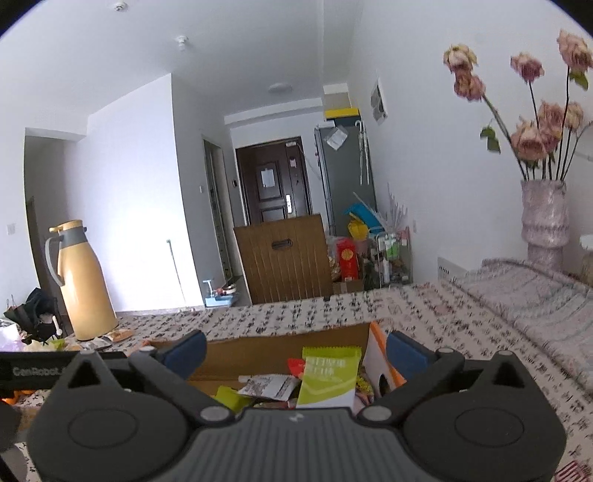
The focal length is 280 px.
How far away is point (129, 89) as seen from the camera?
7.376 ft

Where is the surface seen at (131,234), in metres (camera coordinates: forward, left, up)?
(2.684, 1.870, 0.372)

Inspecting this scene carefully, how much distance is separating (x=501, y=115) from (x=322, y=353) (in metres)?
0.931

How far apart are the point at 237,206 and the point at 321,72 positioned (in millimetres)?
2507

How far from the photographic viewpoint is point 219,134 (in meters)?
3.894

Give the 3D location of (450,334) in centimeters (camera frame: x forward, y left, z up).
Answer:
(38.2, -24.2, -10.6)

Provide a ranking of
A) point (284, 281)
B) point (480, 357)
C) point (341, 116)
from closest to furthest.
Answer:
point (480, 357) < point (284, 281) < point (341, 116)

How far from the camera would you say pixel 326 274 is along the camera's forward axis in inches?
48.23

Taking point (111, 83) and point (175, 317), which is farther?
point (111, 83)

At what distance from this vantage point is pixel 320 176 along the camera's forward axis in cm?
454.0

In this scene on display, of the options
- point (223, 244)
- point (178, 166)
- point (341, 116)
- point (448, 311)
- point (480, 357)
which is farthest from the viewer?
point (223, 244)

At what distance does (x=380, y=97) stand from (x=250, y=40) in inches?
56.34

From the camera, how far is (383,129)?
2.063 metres

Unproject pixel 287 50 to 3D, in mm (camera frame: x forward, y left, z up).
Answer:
(2300, 109, 2341)

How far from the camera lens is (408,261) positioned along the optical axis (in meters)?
1.999

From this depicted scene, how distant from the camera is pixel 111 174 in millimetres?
2526

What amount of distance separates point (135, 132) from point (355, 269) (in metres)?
2.721

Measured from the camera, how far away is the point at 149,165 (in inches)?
98.55

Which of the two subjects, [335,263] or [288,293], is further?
[335,263]

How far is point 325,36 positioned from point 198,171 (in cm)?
213.1

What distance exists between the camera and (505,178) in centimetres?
69.7

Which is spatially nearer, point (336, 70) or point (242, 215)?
point (336, 70)

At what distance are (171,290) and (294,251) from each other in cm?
214.5
